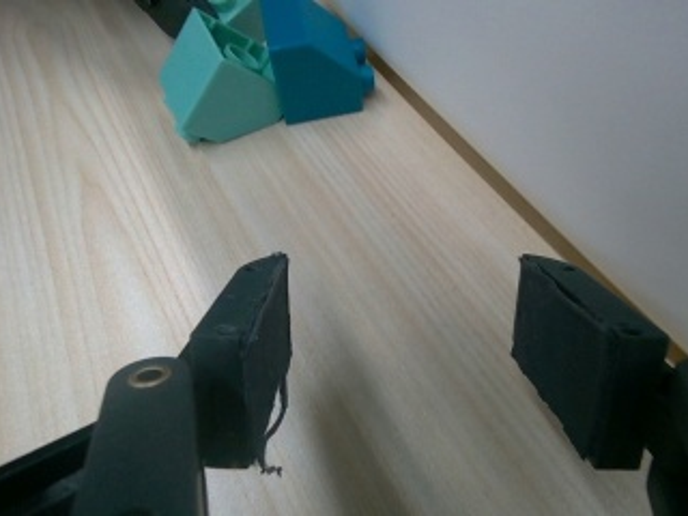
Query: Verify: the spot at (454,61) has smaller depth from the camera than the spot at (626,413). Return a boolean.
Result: False
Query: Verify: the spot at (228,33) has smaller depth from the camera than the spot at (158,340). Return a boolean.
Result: False
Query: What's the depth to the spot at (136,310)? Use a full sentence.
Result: Seen from the camera, the spot at (136,310) lies at a depth of 0.14 metres.
